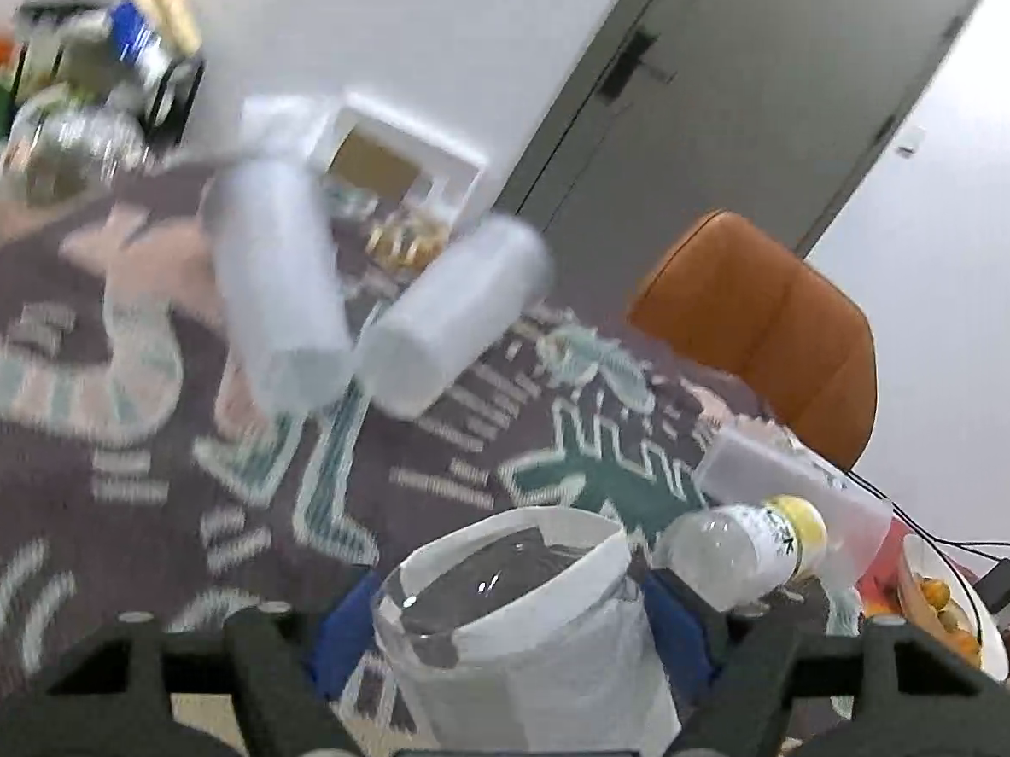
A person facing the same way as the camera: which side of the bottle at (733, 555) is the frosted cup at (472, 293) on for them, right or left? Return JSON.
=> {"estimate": "left"}
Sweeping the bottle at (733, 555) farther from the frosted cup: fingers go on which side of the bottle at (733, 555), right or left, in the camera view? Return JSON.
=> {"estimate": "left"}
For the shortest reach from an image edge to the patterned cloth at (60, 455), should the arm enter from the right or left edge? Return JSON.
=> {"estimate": "left"}
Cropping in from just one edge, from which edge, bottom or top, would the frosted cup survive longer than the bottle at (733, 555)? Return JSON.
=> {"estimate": "bottom"}
